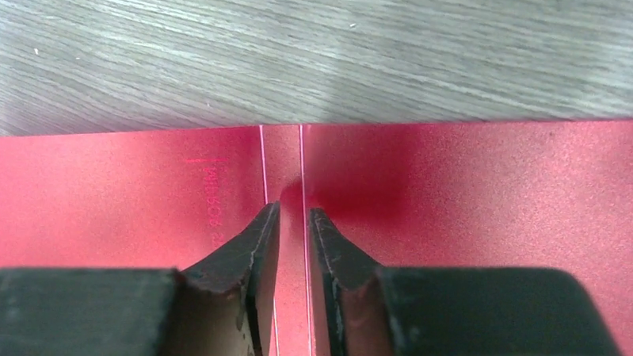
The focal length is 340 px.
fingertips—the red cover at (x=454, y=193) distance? ~6.6 cm
